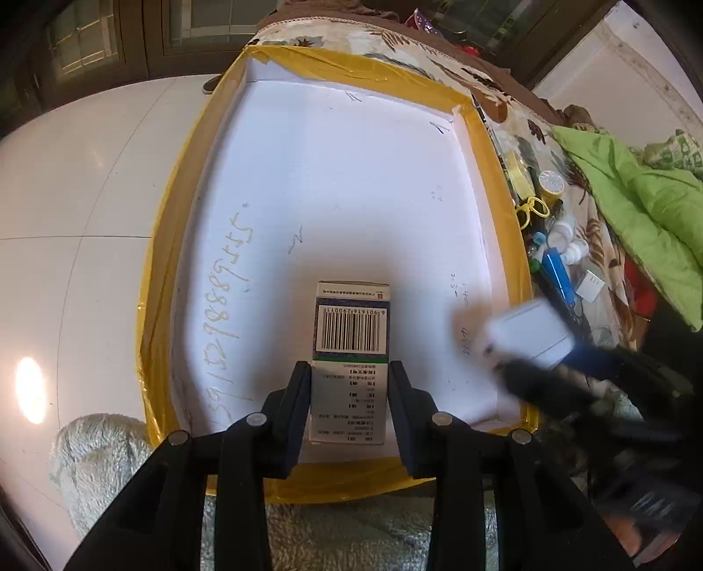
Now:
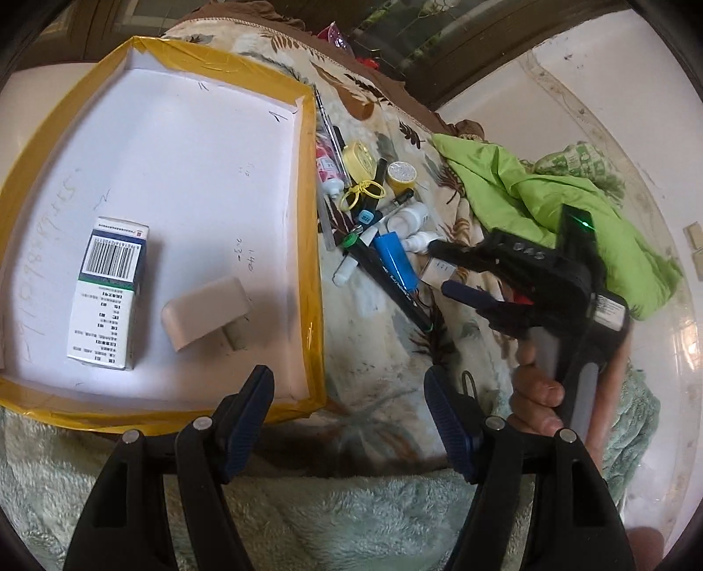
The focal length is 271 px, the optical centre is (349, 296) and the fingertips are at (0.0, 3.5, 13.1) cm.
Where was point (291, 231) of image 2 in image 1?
[492, 259]
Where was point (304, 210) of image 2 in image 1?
[507, 241]
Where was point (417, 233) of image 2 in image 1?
[569, 245]
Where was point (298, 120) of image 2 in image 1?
[462, 131]
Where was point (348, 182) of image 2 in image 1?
[516, 200]
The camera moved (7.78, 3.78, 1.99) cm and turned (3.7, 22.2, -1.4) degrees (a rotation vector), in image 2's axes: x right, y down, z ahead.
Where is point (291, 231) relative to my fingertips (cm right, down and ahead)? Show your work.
Same point in image 1: (492, 259)
Lens distortion: too large to triangulate
Depth ≈ 20.7 cm
Right of the camera ≈ -4.6 cm
Down from the camera ≈ -5.1 cm
Offset = (right, down, depth) - fingertips = (-4.6, -5.1, 20.7) - (0.0, 3.5, 13.1) = (-4.6, -8.6, 7.6) cm
Between the fingers? no
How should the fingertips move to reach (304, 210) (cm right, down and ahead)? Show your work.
Same point in image 1: (507, 241)
Lens distortion: too large to triangulate
Depth ≈ 19.3 cm
Right of the camera ≈ -3.4 cm
Down from the camera ≈ -6.4 cm
Offset = (right, down, depth) - fingertips = (-3.4, -6.4, 19.3) - (0.0, 3.5, 13.1) = (-3.4, -9.9, 6.2) cm
Between the fingers? no
